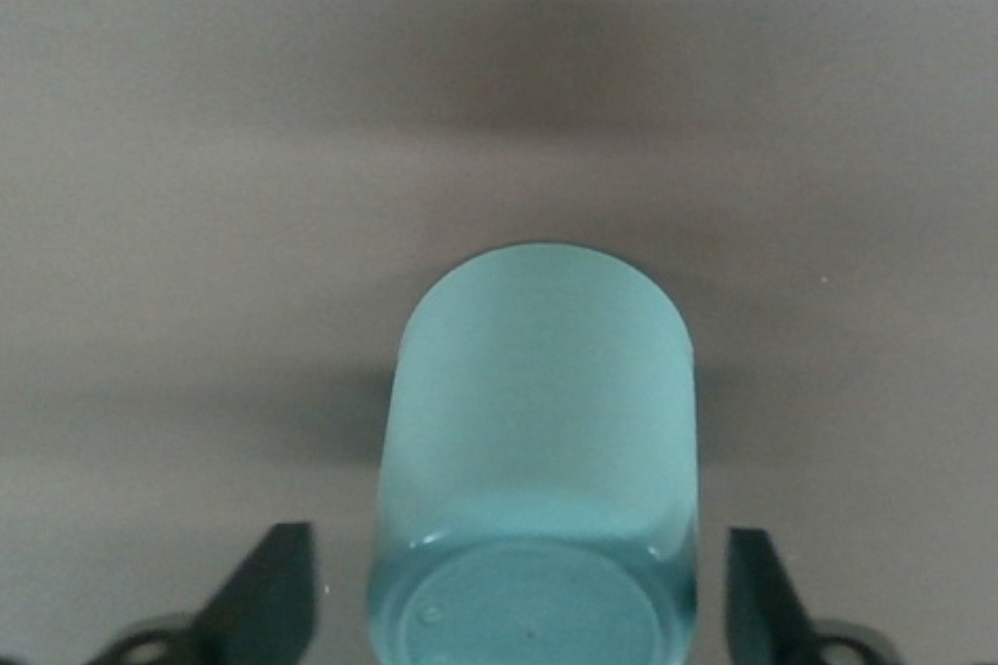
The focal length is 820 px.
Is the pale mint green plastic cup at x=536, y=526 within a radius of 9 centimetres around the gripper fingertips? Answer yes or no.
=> yes
